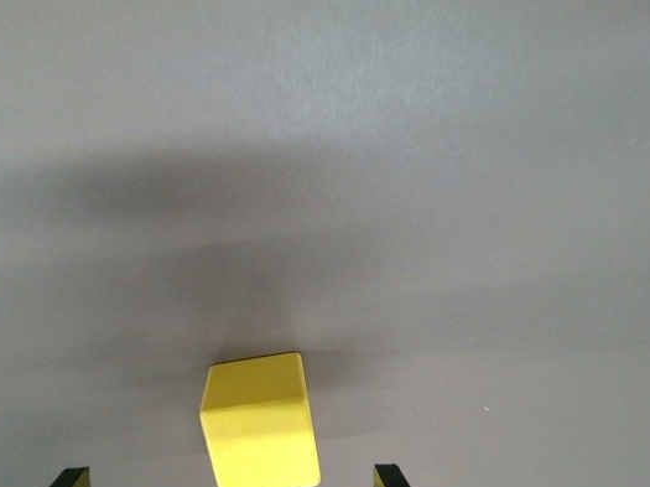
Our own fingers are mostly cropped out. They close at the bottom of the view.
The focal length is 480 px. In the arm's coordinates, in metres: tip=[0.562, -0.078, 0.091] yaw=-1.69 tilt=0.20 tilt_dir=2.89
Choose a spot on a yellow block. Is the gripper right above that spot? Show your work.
Yellow block: pixel (259, 425)
Spot straight below the gripper: (245, 370)
Error right in the image ≈ 0.008 m
Error up in the image ≈ -0.015 m
Image right, in the arm's axes = (cos(yaw), sin(yaw)) = (cos(-1.69), sin(-1.69)) = (-0.119, -0.993)
Image up, in the arm's axes = (-sin(yaw), cos(yaw)) = (0.993, -0.119)
Move = error right × image right + error up × image up = 0.008 × (-0.119, -0.993) + (-0.015) × (0.993, -0.119) = (-0.016, -0.006) m
Target = tip + move = (0.562, -0.078) + (-0.016, -0.006) = (0.546, -0.084) m
Distance to move = √((-0.016)² + (-0.006)²) = 0.017 m
Lined up (within 0.02 m)? 0.017 < 0.02, so yes
